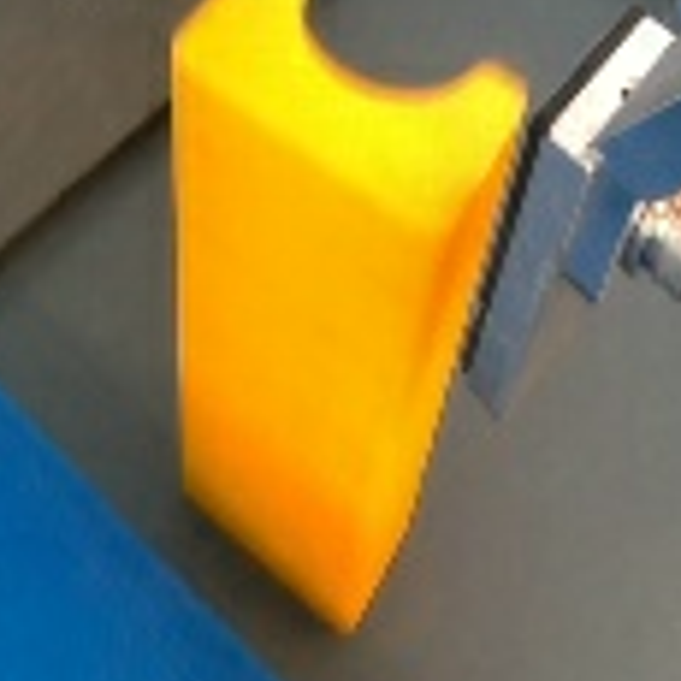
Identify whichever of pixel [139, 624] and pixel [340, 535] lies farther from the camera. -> pixel [340, 535]
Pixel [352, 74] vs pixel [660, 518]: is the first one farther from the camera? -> yes
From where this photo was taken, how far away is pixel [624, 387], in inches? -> 9.7
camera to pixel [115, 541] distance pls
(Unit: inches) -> 6.1
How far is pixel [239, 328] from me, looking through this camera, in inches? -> 6.5
